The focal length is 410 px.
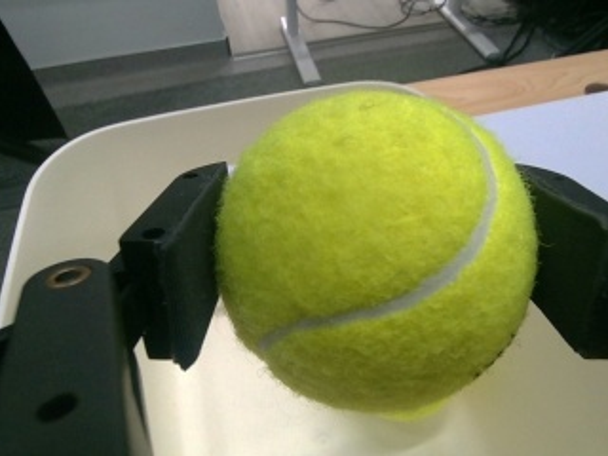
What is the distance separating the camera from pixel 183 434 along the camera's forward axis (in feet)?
0.792

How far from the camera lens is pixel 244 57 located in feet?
5.565

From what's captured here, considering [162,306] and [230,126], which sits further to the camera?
[230,126]

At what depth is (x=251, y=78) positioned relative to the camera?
1607 millimetres

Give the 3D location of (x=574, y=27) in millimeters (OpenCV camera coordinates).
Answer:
(1056, -784, 1506)

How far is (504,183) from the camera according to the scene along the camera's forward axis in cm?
6.1

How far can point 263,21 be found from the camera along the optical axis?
1.871 metres

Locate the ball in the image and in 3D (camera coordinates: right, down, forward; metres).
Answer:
[377, 251], at (0.010, 0.003, 0.054)

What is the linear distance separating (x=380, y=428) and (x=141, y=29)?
5.608 ft

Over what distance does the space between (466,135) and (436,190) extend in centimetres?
1.4

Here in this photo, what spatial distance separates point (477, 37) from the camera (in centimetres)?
172.5

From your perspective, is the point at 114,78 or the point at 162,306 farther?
the point at 114,78

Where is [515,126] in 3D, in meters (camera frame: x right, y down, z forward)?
(0.213, -0.102, 0.395)

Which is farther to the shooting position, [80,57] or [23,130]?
[80,57]

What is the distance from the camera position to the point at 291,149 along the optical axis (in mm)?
62

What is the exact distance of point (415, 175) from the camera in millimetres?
55

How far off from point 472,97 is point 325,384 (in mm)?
474

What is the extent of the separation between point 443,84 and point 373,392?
0.483m
